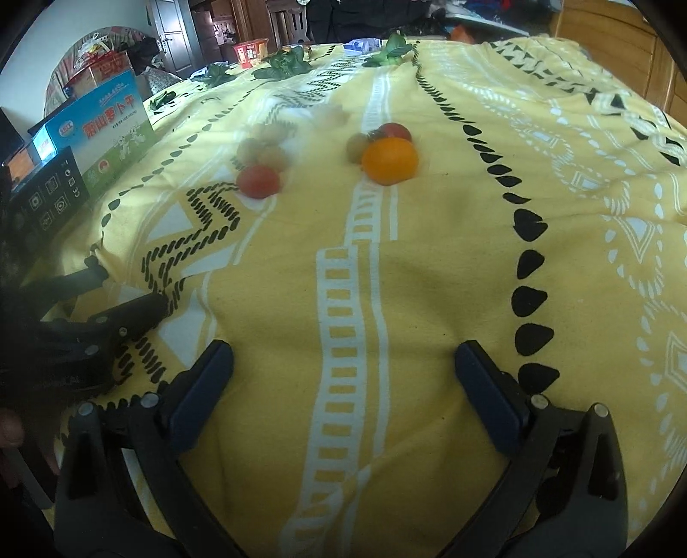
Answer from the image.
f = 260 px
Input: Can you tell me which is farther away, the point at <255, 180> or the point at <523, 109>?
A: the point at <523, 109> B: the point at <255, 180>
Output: A: the point at <523, 109>
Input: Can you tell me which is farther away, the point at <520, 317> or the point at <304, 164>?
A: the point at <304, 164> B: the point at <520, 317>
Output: A: the point at <304, 164>
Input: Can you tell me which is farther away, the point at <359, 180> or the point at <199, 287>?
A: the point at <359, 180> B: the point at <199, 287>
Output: A: the point at <359, 180>
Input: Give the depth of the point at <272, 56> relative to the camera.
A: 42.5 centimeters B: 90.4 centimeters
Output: A: 42.5 centimeters
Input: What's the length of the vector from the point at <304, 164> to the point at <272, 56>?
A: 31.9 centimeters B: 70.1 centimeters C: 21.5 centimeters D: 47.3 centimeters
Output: D: 47.3 centimeters
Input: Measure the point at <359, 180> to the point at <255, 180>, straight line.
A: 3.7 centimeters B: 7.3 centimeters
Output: B: 7.3 centimeters
